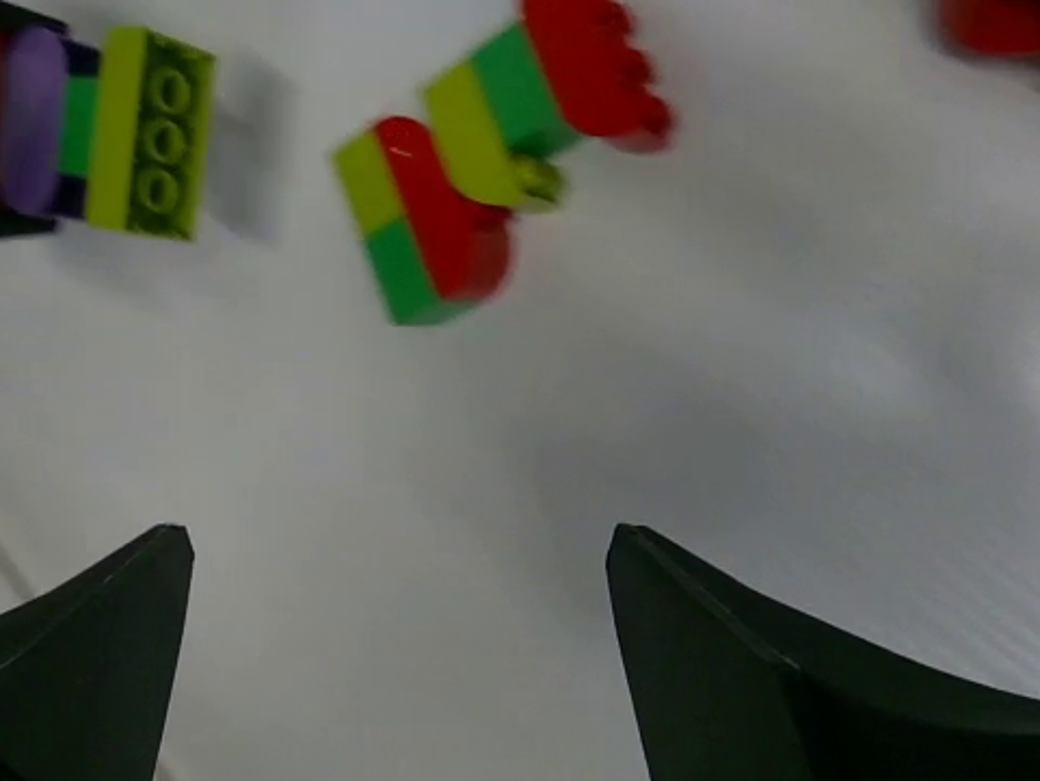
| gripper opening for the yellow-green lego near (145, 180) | 3.4 centimetres |
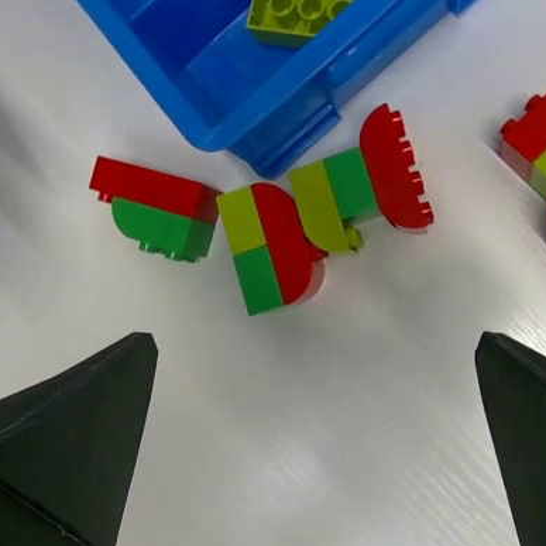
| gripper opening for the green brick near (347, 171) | 1.8 centimetres |
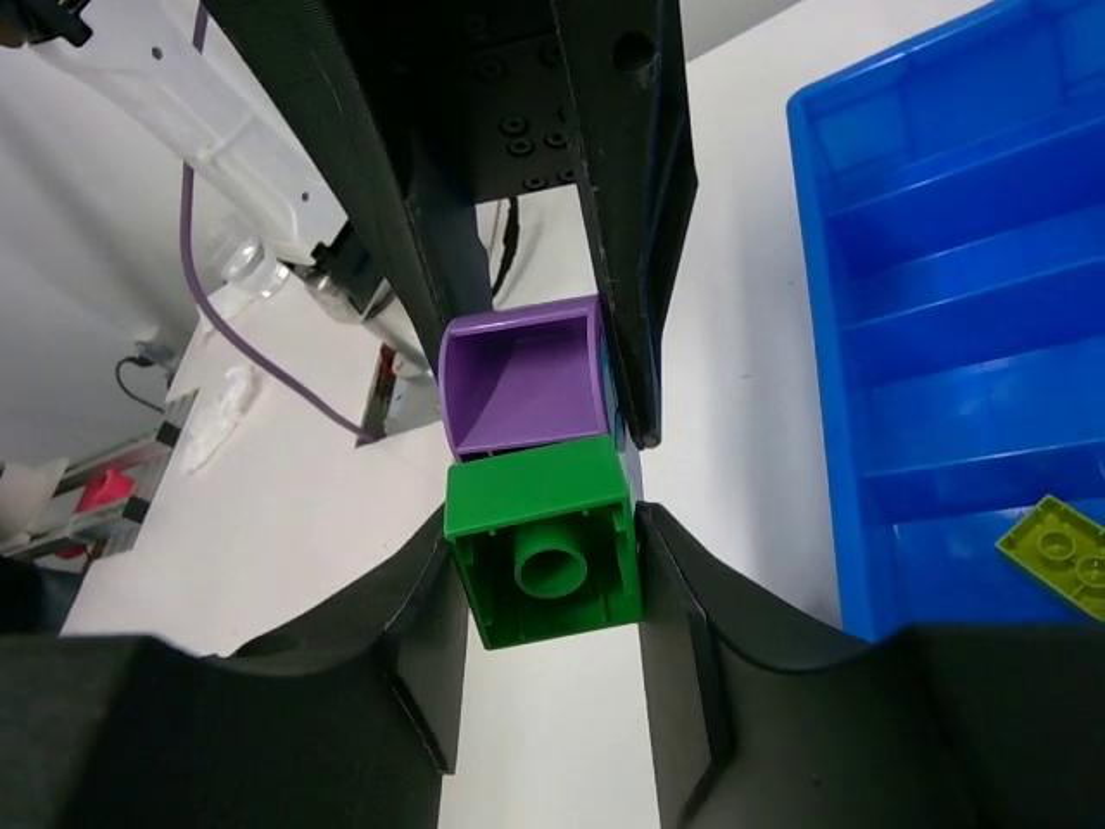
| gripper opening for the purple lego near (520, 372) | 3.3 centimetres |
